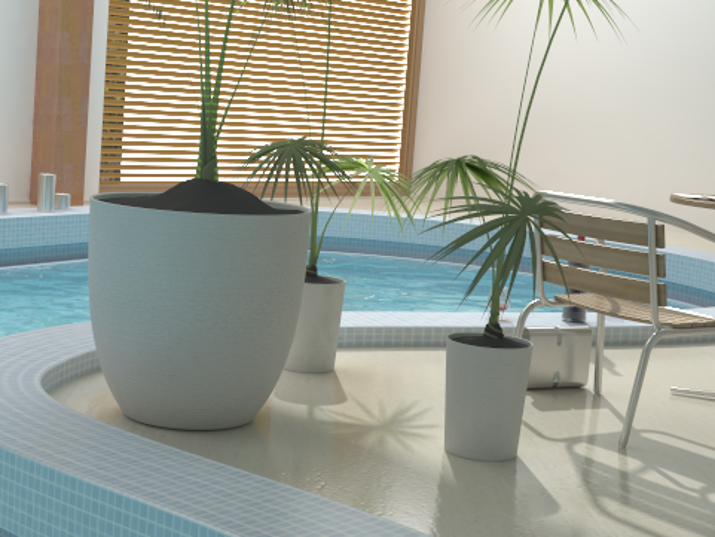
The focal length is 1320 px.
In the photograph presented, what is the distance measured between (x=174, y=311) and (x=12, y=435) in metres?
0.57

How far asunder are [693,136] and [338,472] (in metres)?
9.05

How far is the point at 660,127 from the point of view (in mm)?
12070

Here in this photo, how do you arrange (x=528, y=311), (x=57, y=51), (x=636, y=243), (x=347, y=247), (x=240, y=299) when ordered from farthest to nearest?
(x=347, y=247)
(x=57, y=51)
(x=528, y=311)
(x=636, y=243)
(x=240, y=299)

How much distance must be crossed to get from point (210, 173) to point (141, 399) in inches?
27.1

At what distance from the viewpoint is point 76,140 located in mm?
10050

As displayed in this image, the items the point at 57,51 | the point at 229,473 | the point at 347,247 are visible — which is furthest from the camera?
the point at 347,247

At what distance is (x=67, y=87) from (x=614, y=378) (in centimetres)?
607

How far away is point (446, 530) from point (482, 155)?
1048cm

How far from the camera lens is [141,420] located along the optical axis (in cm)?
382

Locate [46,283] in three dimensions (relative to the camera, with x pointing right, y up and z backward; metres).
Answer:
(-1.89, -0.09, -7.96)

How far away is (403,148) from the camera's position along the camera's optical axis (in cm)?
1389

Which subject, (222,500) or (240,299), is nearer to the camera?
(222,500)

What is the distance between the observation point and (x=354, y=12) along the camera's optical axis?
13.4 m

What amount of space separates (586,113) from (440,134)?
68.6 inches

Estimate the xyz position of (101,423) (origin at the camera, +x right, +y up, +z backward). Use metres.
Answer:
(-0.68, -0.41, -3.50)

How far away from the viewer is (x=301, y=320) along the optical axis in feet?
15.4

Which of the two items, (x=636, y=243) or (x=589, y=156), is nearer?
(x=636, y=243)

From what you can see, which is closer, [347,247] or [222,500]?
[222,500]

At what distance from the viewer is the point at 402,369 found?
194 inches

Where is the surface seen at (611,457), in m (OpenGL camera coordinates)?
(0.74, -0.55, -3.90)

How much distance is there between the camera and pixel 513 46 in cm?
1307

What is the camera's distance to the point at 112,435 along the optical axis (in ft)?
11.1
